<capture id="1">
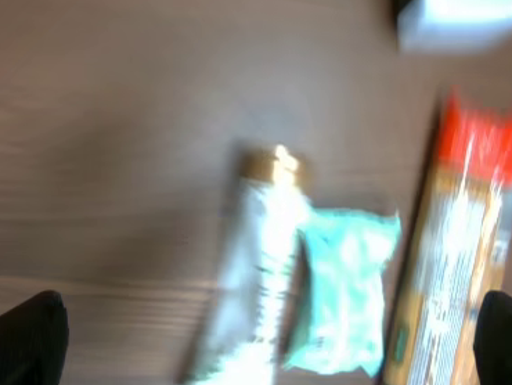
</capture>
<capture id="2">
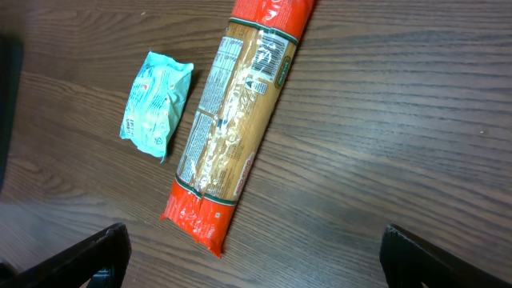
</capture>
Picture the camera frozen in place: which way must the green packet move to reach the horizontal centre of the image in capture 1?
Left

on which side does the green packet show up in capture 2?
Left

